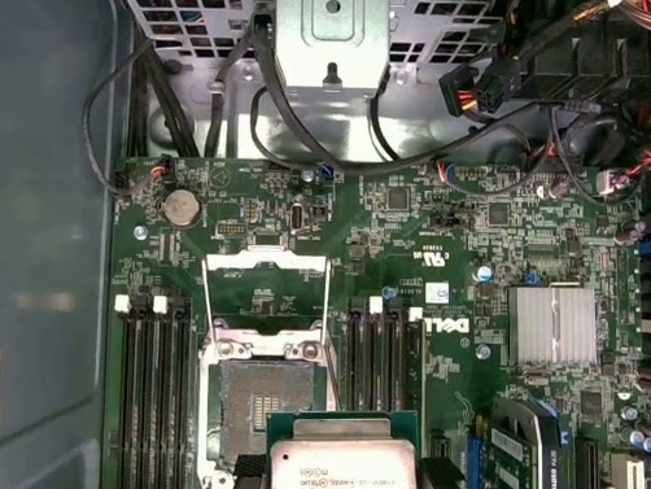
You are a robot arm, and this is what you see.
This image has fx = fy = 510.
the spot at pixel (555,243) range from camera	30 cm.
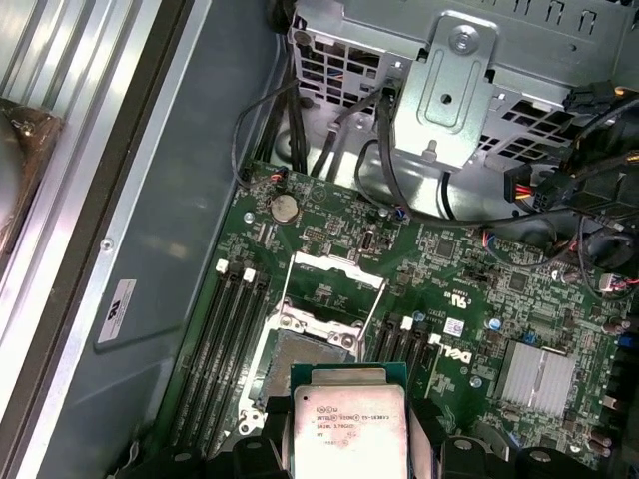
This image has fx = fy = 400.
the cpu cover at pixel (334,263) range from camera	29 cm.
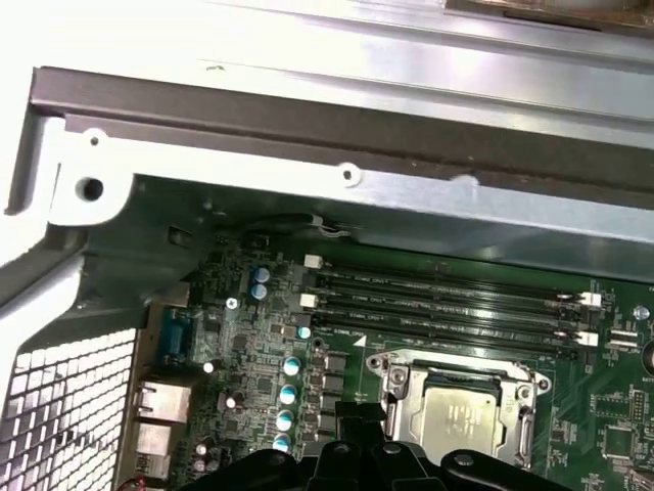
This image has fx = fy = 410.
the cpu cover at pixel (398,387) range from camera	22 cm.
